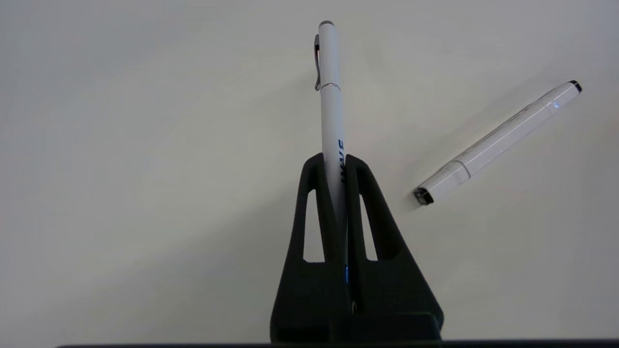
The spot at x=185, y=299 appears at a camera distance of 7.9 in.
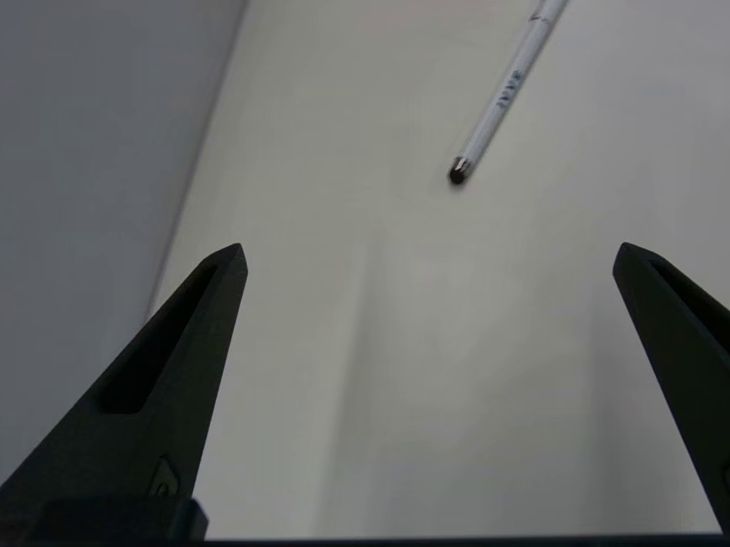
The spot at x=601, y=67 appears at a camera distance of 8.7 in.
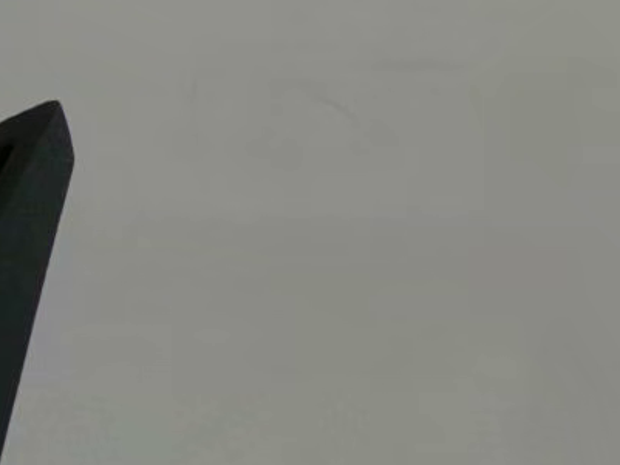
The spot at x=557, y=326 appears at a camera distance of 9.5 in.
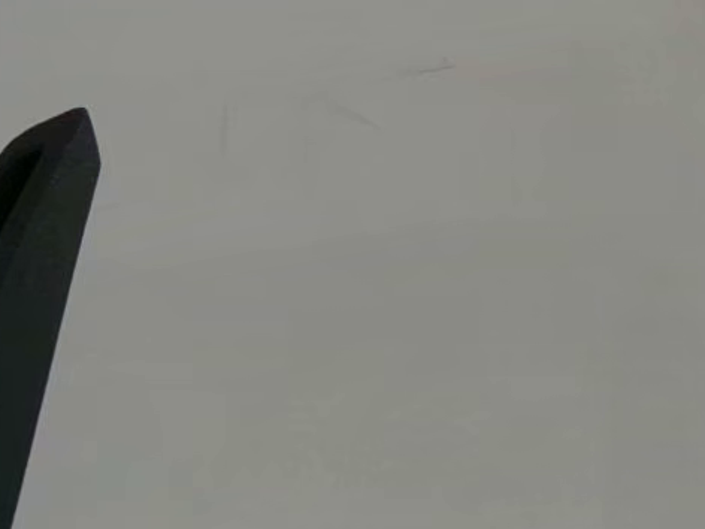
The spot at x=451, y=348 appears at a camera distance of 9.4 in.
